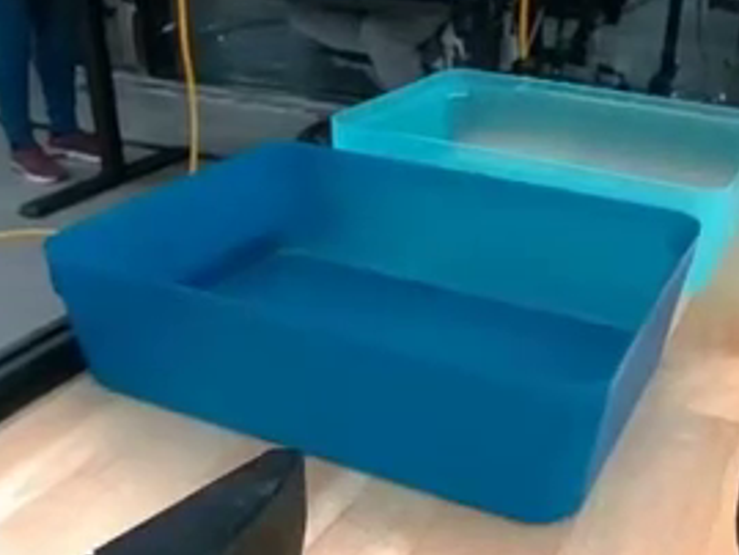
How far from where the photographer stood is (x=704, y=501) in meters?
0.335

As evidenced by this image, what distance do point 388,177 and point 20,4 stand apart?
8.207 ft

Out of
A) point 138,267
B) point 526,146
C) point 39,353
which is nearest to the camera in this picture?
point 39,353

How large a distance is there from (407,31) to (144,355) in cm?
207.5

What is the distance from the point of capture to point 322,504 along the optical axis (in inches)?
13.30

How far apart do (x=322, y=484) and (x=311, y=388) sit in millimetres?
39

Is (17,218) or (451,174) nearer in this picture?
(451,174)

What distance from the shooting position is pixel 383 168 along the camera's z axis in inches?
19.77

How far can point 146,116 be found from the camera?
3.360 metres

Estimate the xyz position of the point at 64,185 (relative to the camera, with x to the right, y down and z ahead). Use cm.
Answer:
(-96.0, -28.6, 294.6)

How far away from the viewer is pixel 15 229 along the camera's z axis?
8.602ft

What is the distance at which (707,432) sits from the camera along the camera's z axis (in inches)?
14.82

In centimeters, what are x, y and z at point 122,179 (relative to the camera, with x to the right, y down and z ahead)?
(-77.3, -30.2, 292.0)

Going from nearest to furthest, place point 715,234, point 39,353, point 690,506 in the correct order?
point 690,506
point 39,353
point 715,234

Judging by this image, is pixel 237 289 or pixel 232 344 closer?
pixel 232 344

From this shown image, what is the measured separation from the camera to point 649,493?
1.114 feet

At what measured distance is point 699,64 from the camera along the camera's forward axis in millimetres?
2574

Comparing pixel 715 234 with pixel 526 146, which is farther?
pixel 526 146

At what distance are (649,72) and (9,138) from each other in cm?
197.3

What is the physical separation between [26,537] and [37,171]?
2850 mm

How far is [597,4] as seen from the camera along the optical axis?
8.538 feet

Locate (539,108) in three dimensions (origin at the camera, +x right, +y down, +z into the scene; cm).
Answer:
(13.3, -12.9, 68.8)

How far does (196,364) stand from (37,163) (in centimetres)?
278.3
